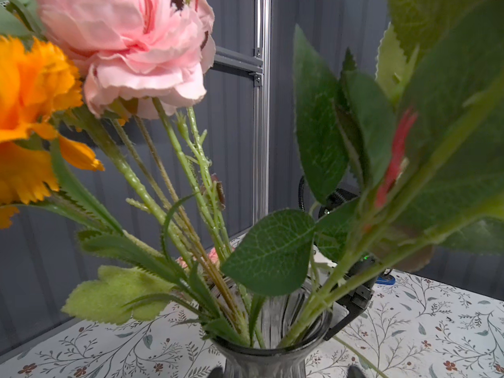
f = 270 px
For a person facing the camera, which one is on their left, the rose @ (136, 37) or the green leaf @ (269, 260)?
the green leaf
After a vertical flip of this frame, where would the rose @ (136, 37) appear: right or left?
left
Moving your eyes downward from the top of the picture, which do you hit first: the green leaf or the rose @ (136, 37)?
the rose
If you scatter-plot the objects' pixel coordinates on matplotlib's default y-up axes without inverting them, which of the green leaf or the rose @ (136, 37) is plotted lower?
the rose
